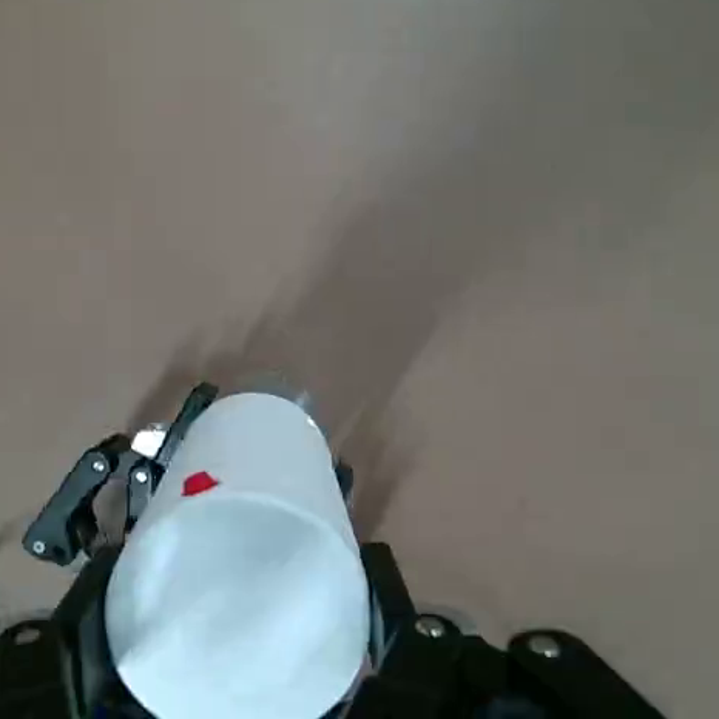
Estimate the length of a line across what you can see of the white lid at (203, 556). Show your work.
True size ≈ 5.0 cm
Opposite edges: (119, 556), (358, 556)
Size in the image = 358 − 119 = 239 px
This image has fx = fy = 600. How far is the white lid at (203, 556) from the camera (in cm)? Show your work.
Distance from the camera = focal length × true size / size in the image = 600 × 5.0 / 239 = 12.6 cm
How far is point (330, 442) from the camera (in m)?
0.31
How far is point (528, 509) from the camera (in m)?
0.30
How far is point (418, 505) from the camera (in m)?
0.31
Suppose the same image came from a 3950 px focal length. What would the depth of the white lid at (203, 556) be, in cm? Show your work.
Distance from the camera = focal length × true size / size in the image = 3950 × 5.0 / 239 = 82.6 cm
